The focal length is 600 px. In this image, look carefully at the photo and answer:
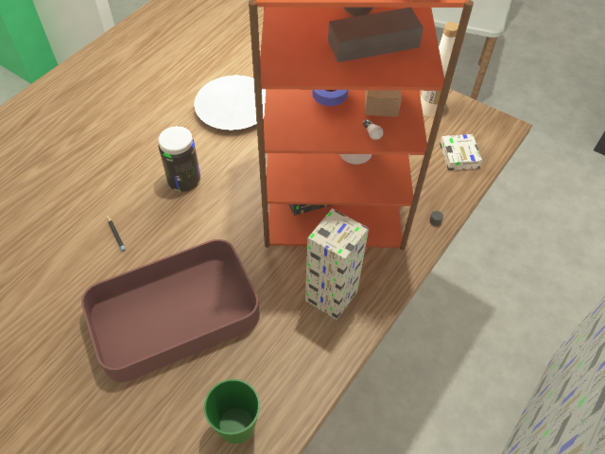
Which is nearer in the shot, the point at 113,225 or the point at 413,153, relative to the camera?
the point at 413,153

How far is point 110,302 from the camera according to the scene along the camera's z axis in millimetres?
1142

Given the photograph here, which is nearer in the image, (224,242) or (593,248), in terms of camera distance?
(224,242)

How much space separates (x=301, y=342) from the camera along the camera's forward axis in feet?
3.624

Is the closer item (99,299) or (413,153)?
(413,153)

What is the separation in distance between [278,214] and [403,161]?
0.920 ft

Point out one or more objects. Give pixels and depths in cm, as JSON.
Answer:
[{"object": "block", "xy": [374, 34], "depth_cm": 89.6}, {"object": "bulb", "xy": [372, 130], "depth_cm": 99.7}, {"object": "box", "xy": [335, 262], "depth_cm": 98.4}, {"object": "plate", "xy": [228, 102], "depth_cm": 146.4}]

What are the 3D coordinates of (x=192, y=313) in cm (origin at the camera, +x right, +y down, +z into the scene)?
(-20.9, 16.4, 113.2)

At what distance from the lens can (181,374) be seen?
3.494ft

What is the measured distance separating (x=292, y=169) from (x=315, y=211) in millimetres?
147

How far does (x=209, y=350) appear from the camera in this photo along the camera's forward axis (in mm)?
1092

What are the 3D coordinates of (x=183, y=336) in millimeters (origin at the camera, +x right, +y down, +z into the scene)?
(-220, 202, 1104)

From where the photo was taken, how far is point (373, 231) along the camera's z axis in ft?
4.081

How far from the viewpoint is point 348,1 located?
30.43 inches

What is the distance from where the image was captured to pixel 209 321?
1123mm

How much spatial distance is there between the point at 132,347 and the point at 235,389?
233mm

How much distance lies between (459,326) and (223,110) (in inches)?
44.73

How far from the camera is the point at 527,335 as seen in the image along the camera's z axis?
2055 mm
